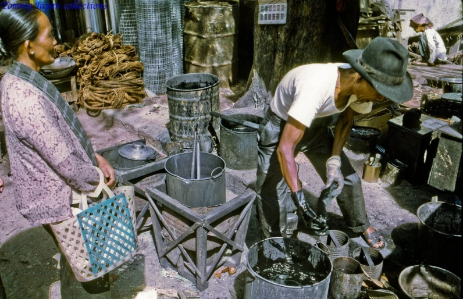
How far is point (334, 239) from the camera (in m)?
3.912
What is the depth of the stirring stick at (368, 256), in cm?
373.0
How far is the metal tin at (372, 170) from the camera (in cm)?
538.1
